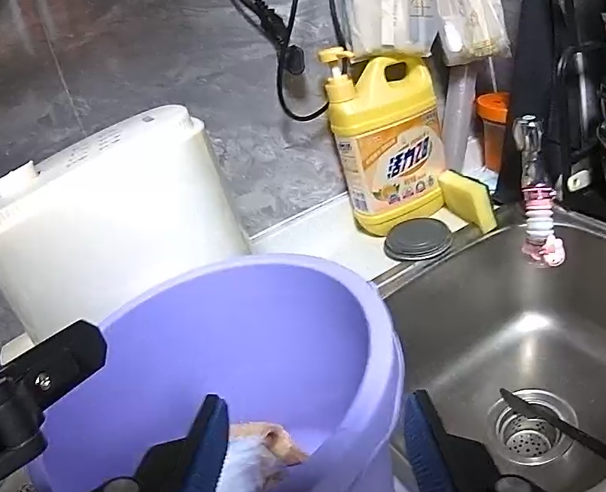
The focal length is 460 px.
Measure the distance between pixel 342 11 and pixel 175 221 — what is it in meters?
0.373

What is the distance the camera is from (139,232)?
0.967ft

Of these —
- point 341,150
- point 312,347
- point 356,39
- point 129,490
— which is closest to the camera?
point 129,490

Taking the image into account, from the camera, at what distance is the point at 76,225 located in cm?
27.4

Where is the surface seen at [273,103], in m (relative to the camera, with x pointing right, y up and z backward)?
(-0.036, 0.176, -0.552)

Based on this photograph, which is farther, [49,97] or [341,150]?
[341,150]

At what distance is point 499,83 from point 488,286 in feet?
1.143

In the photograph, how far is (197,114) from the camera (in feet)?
1.694

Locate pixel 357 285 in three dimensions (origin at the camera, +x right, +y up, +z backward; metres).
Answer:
(0.028, -0.020, -0.232)

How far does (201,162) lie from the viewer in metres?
0.318

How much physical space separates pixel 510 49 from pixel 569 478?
21.65 inches

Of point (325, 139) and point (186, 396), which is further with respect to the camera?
point (325, 139)

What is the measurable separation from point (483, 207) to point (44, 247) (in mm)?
468

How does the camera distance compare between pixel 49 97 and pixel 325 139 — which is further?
pixel 325 139

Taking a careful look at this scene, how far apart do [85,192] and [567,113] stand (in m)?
0.568

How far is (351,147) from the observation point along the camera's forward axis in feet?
1.774

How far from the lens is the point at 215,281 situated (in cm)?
29.5

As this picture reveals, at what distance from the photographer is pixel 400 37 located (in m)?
0.505

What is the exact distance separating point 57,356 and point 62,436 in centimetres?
12.2

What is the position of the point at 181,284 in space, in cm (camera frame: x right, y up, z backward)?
(-7.9, -2.4, -29.3)

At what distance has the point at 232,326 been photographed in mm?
305

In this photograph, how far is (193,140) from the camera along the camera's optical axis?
311 millimetres

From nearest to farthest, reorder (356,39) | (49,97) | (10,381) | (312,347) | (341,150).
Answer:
(10,381), (312,347), (49,97), (356,39), (341,150)
